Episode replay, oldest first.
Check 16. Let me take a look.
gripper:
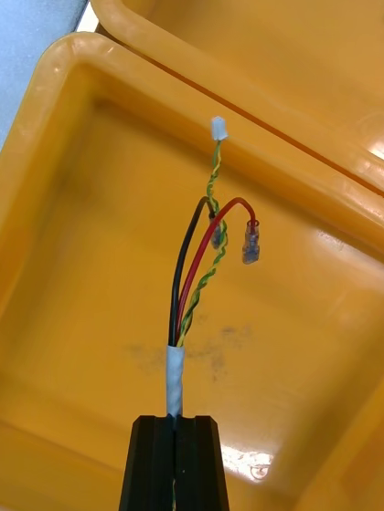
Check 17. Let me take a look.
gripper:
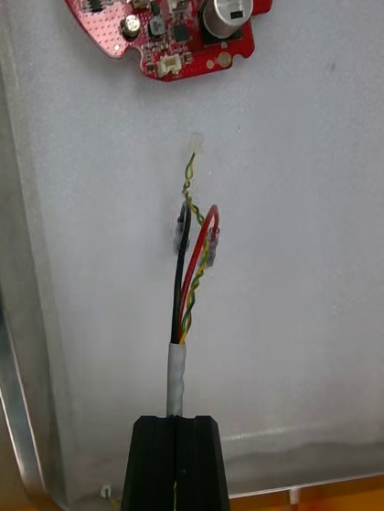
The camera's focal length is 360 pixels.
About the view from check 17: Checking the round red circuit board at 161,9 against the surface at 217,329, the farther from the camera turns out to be the surface at 217,329.
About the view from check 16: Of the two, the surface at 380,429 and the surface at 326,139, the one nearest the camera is the surface at 326,139.
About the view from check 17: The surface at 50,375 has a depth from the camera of 7 in.
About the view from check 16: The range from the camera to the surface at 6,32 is 9 in.
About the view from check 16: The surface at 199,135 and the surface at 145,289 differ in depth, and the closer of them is the surface at 199,135.
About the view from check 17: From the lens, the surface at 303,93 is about 7 in away.
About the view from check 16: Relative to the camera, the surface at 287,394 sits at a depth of 12 in.
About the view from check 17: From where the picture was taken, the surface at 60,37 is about 6 in away.
